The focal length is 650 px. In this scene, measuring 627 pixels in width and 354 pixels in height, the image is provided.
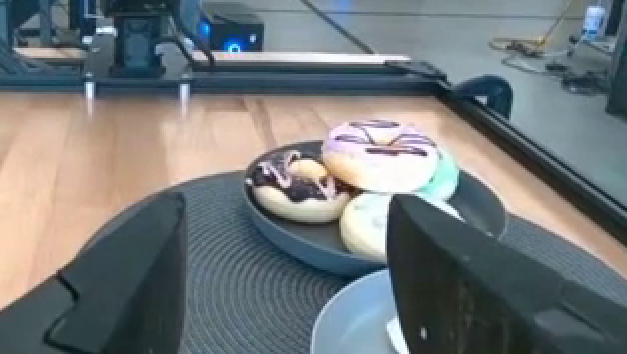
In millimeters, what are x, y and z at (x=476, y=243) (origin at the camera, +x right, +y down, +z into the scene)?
(21, 9, 91)

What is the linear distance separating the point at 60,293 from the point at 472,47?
412.6 cm

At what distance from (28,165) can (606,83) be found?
3.716 meters

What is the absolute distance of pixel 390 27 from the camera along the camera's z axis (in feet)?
13.414

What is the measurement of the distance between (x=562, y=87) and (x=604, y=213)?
3.681 metres

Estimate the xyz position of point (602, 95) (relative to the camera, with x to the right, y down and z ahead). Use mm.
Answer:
(1576, -465, 3826)

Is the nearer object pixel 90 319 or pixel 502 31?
pixel 90 319

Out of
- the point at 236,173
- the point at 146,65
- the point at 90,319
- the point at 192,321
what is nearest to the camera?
the point at 90,319

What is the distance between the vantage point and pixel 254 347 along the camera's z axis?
0.361 meters

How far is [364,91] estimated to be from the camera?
80.3 cm

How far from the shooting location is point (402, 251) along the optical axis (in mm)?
103

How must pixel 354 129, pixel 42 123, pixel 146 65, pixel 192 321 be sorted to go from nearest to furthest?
pixel 192 321 → pixel 354 129 → pixel 42 123 → pixel 146 65

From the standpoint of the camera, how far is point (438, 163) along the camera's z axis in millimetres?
517

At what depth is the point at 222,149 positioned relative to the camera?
2.001ft

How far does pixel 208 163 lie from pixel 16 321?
519 millimetres

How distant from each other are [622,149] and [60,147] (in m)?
3.051

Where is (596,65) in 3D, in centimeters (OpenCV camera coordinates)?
(161.1, -65.8, 397.4)

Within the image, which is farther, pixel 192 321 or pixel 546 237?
pixel 546 237

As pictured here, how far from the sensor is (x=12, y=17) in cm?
183.9

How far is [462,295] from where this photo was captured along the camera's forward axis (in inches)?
3.33

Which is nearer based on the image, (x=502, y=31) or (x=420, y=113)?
(x=420, y=113)

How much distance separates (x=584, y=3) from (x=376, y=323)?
4410 mm

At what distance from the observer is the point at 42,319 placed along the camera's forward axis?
0.208ft
